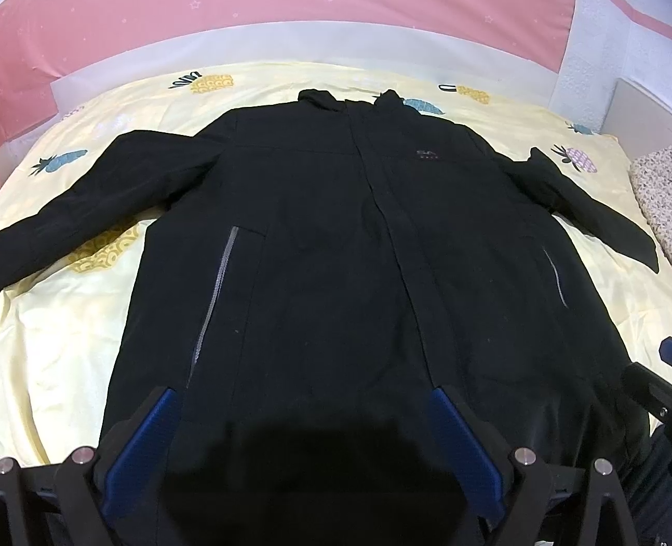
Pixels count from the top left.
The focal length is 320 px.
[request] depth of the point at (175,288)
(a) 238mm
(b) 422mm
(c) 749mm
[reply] a
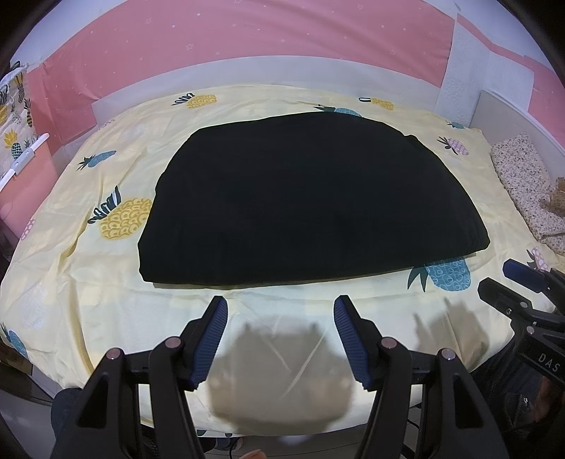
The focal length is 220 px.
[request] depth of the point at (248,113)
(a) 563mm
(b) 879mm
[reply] a
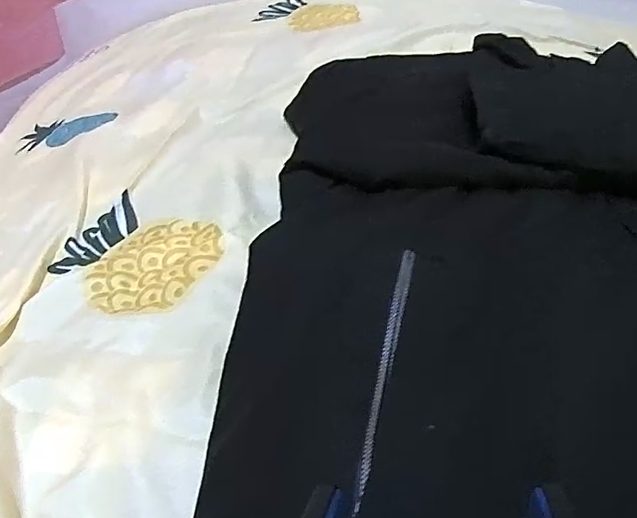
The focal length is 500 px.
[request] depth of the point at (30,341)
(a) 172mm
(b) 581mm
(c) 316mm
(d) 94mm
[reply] c
